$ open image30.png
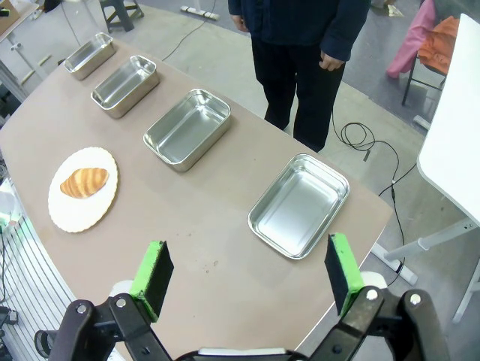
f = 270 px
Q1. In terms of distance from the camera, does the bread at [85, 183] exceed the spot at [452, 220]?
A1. no

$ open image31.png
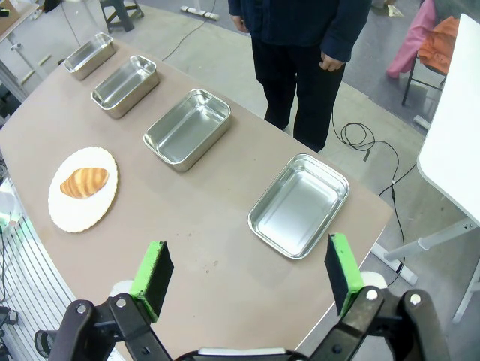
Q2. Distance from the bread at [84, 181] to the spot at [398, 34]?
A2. 277.4 centimeters

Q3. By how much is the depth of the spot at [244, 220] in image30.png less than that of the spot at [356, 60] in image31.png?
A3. 135.4 centimeters

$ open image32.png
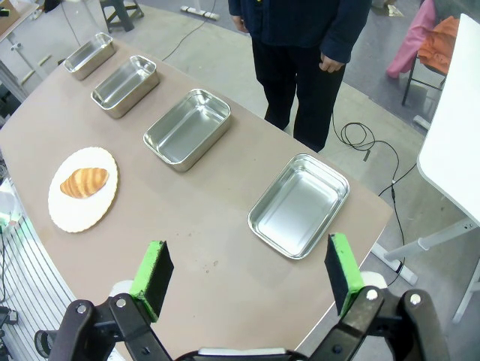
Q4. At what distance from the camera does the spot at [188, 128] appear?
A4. 62.7 centimeters

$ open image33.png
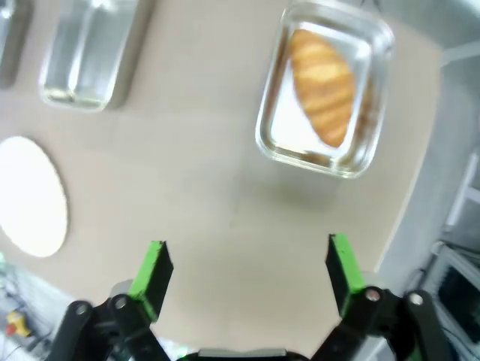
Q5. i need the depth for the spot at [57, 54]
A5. 28.5 centimeters

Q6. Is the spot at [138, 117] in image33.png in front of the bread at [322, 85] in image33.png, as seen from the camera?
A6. no

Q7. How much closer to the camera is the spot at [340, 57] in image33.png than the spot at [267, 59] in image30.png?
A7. 73.4 centimeters

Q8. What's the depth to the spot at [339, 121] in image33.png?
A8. 27.9 centimeters

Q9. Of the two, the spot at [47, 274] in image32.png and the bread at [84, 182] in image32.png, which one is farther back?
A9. the spot at [47, 274] in image32.png

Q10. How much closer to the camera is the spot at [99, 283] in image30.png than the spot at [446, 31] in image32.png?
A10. 62.5 centimeters

